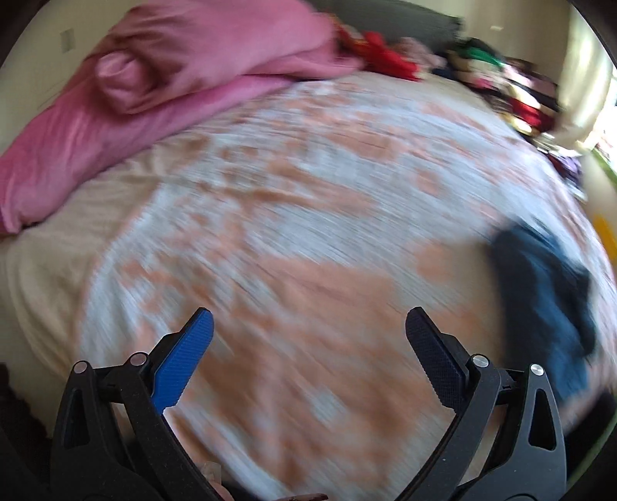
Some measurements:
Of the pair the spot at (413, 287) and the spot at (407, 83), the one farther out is the spot at (407, 83).
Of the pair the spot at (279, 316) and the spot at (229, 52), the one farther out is the spot at (229, 52).
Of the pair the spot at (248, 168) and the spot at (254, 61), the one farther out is the spot at (254, 61).
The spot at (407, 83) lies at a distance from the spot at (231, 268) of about 98.3 centimeters.
